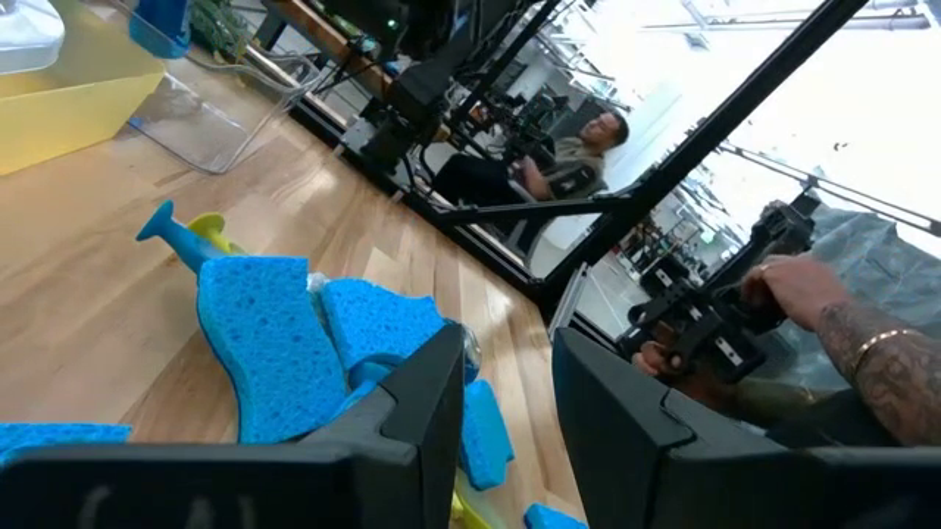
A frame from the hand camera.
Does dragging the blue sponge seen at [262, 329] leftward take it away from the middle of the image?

yes

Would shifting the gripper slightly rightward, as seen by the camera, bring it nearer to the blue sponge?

no

